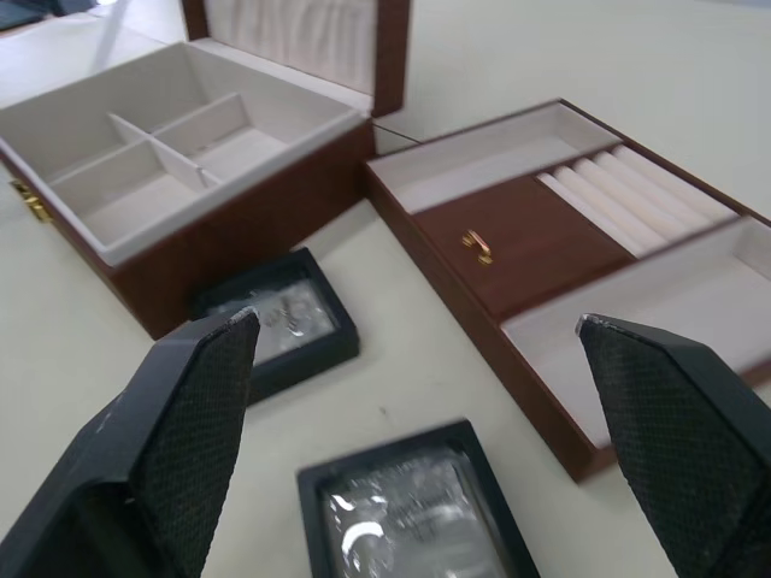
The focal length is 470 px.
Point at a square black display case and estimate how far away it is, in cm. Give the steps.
Location: (400, 520)
Endpoints: (309, 557), (504, 497)
Span in the image = √((504 − 309)² + (557 − 497)²) = 204 px
Actual span ≈ 6.8 cm
Depth = focal length × actual span / span in the image = 470 × 6.8 / 204 = 15.7 cm
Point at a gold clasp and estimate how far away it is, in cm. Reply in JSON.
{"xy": [472, 237], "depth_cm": 23.4}
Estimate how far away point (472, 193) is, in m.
0.263
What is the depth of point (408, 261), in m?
0.267
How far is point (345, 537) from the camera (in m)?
0.166
